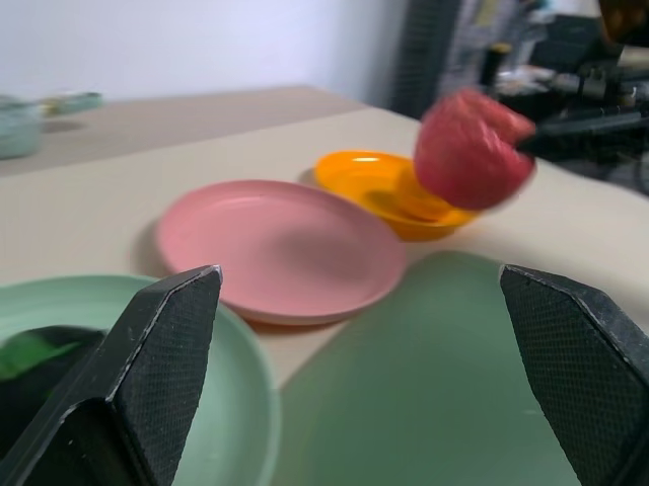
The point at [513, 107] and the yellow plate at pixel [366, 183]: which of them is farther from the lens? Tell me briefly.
That's the yellow plate at pixel [366, 183].
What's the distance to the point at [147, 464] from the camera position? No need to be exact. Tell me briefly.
0.06 m.
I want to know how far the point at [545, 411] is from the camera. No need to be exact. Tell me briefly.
Around 0.08 m.
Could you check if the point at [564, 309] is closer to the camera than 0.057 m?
no
